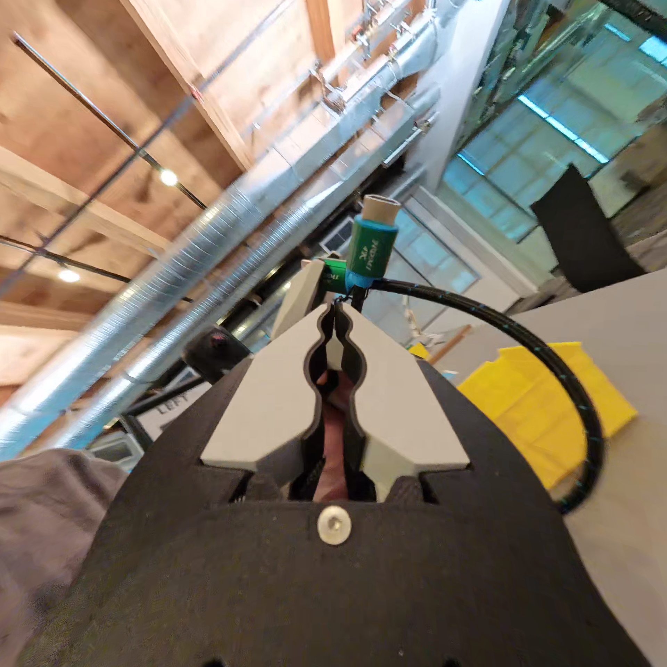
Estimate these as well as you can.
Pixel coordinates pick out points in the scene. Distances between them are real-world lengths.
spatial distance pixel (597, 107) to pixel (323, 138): 5.11 metres
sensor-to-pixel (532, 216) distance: 4.87 metres
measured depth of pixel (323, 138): 2.69 metres
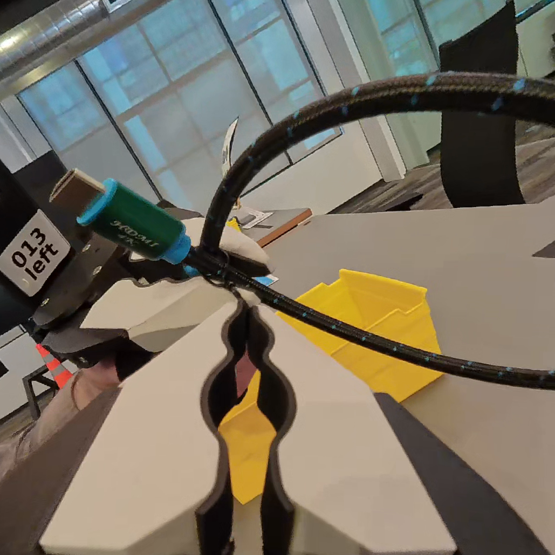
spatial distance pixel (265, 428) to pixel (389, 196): 4.73 metres
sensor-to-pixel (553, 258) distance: 0.60 metres
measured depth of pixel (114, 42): 4.86 metres
